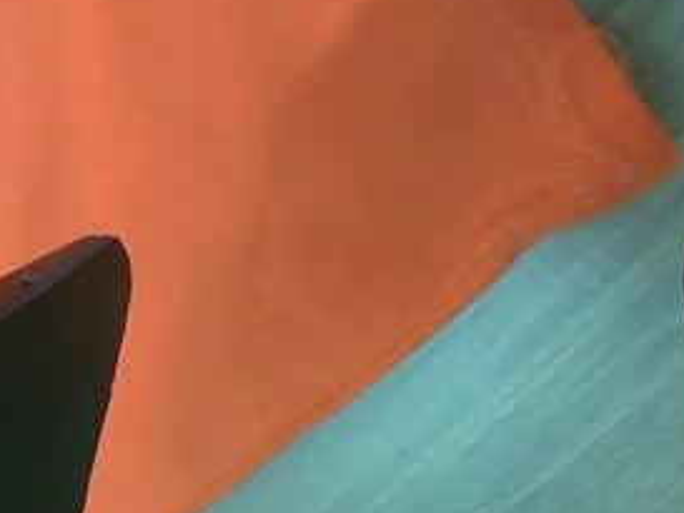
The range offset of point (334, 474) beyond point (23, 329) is 10.5 centimeters.
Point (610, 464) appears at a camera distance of 20.8 centimeters.
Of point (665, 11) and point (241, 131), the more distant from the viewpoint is point (241, 131).
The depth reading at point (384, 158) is 19.3 centimeters.
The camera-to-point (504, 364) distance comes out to 20.5 centimeters.
